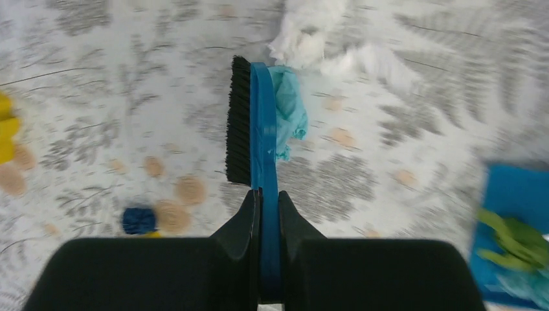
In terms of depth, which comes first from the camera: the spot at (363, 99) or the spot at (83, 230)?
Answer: The spot at (363, 99).
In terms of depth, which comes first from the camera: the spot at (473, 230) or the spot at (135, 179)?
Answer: The spot at (473, 230).
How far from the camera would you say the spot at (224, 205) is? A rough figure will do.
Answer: 254 millimeters.
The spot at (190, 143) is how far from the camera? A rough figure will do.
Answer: 233 millimeters.
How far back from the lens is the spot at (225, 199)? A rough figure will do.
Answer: 251 millimeters.
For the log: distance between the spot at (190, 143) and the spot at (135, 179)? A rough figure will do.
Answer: 73 millimeters.
